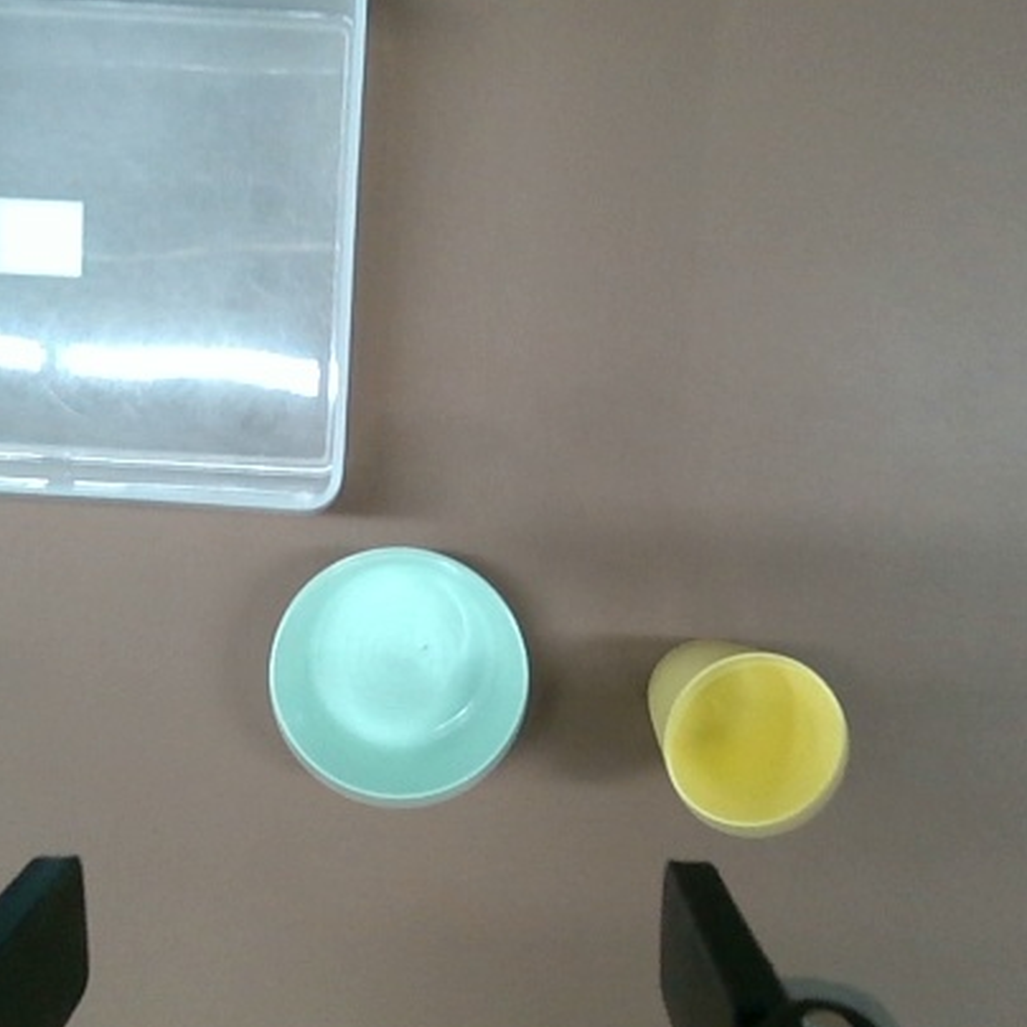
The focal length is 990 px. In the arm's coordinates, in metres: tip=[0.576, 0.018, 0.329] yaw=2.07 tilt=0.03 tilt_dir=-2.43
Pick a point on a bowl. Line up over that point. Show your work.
Bowl: at (400, 672)
Spot straight below the gripper: (419, 632)
Gap right in the image ≈ -0.010 m
Gap up in the image ≈ -0.020 m
Image right, in the arm's axes = (cos(yaw), sin(yaw)) = (cos(2.07), sin(2.07)) = (-0.479, 0.878)
Image up, in the arm's axes = (-sin(yaw), cos(yaw)) = (-0.878, -0.479)
Move = gap right × image right + gap up × image up = -0.010 × (-0.479, 0.878) + (-0.020) × (-0.878, -0.479) = (0.022, 0.001) m
Target = tip + move = (0.576, 0.018) + (0.022, 0.001) = (0.598, 0.019) m
Length of the move = √(0.022² + 0.001²) = 0.022 m
Already lined up (within 0.02 m)? 0.022 ≥ 0.02, so no
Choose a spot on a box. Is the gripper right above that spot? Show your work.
Box: at (202, 207)
Spot straight below the gripper: (419, 632)
Gap right in the image ≈ -0.100 m
Gap up in the image ≈ 0.209 m
Image right, in the arm's axes = (cos(yaw), sin(yaw)) = (cos(2.07), sin(2.07)) = (-0.479, 0.878)
Image up, in the arm's axes = (-sin(yaw), cos(yaw)) = (-0.878, -0.479)
Move = gap right × image right + gap up × image up = -0.100 × (-0.479, 0.878) + 0.209 × (-0.878, -0.479) = (-0.136, -0.188) m
Target = tip + move = (0.576, 0.018) + (-0.136, -0.188) = (0.440, -0.170) m
Length of the move = √((-0.136)² + (-0.188)²) = 0.232 m
Lined up (within 0.02 m)? 0.232 ≥ 0.02, so no
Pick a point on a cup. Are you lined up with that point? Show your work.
Cup: at (751, 741)
Spot straight below the gripper: (419, 632)
Gap right in the image ≈ 0.162 m
Gap up in the image ≈ -0.054 m
Image right, in the arm's axes = (cos(yaw), sin(yaw)) = (cos(2.07), sin(2.07)) = (-0.479, 0.878)
Image up, in the arm's axes = (-sin(yaw), cos(yaw)) = (-0.878, -0.479)
Move = gap right × image right + gap up × image up = 0.162 × (-0.479, 0.878) + (-0.054) × (-0.878, -0.479) = (-0.030, 0.168) m
Target = tip + move = (0.576, 0.018) + (-0.030, 0.168) = (0.546, 0.186) m
Length of the move = √((-0.030)² + 0.168²) = 0.171 m
Lined up (within 0.02 m)? 0.171 ≥ 0.02, so no
